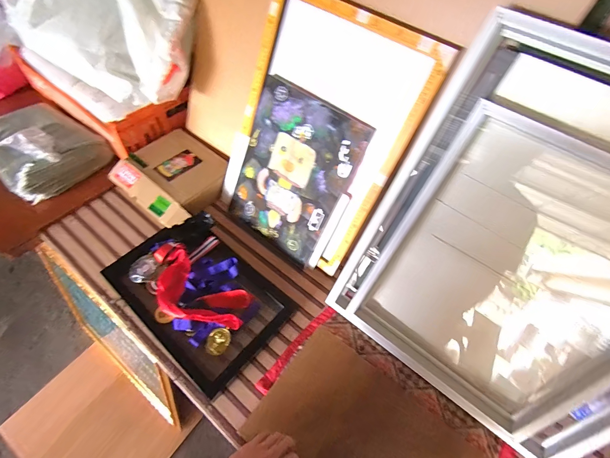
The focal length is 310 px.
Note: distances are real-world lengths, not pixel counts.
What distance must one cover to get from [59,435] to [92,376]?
0.723ft

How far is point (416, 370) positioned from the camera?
689 millimetres

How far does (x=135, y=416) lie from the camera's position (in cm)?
123.8

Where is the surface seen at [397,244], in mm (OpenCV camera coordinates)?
(185, 32, 611)

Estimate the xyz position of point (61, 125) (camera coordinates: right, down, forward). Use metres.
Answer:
(-0.813, -0.345, 1.028)

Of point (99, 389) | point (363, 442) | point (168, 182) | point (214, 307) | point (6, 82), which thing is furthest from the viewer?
point (99, 389)

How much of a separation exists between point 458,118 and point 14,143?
48.19 inches

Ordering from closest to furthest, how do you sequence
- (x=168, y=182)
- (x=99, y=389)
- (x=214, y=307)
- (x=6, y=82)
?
(x=214, y=307) → (x=168, y=182) → (x=6, y=82) → (x=99, y=389)

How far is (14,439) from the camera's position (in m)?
1.169

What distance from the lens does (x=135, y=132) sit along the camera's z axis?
36.88 inches

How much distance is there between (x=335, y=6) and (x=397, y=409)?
0.858 m

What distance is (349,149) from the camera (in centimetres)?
67.5

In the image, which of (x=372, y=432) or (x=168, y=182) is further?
(x=168, y=182)

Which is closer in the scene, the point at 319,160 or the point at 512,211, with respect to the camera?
the point at 319,160

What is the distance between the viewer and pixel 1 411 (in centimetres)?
131.4

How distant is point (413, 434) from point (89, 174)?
110.7 cm

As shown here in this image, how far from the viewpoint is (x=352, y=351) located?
71.9 centimetres

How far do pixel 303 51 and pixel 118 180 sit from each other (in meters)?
0.635

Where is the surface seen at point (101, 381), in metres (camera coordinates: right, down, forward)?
(-0.849, 0.634, 1.280)

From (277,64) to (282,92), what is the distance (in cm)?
7.6

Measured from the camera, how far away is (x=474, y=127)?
484 mm

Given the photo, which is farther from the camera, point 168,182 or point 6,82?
point 6,82

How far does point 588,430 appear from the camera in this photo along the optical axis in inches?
21.52
